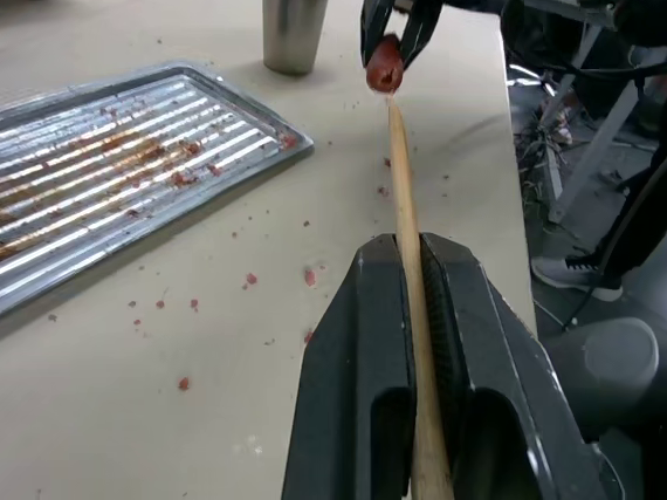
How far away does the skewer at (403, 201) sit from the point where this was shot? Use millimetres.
109

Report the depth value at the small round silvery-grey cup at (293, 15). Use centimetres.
39.8

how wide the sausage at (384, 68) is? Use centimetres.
2.0

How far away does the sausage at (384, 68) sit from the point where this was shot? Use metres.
0.243

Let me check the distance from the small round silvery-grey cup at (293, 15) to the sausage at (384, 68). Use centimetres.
19.9

